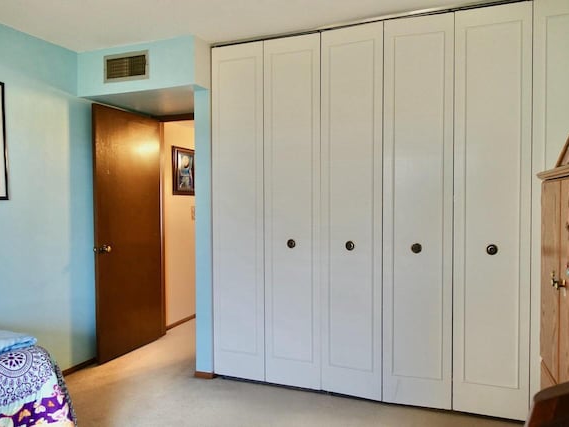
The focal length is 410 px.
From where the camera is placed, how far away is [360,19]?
2.58 metres

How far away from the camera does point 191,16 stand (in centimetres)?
253

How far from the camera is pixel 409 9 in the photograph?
2.45 meters

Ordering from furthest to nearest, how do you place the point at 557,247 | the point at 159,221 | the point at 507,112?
1. the point at 159,221
2. the point at 507,112
3. the point at 557,247

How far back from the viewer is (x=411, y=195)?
250 cm

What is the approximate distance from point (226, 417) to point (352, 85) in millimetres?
2159

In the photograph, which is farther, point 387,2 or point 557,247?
point 387,2

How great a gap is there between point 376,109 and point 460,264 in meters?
1.06

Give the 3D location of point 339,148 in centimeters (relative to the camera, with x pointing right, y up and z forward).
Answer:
(35, 42, 266)

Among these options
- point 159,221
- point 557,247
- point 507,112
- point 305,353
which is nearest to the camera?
point 557,247

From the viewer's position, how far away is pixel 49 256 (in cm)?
296

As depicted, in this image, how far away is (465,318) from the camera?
2428 millimetres

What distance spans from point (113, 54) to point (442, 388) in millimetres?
3170

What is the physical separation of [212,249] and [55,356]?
1364 mm

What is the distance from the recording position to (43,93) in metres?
2.89

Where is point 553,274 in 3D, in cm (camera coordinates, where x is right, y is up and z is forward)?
(111, -25, 170)

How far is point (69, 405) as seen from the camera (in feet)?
6.18

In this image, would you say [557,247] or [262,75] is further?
[262,75]

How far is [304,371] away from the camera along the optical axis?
2.79 meters

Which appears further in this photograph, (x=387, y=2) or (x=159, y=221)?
(x=159, y=221)

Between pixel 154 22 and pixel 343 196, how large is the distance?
63.9 inches

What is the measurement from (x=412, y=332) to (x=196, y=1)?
2.31 meters

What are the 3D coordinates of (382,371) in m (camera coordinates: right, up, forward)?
(0.61, -0.99, 2.59)
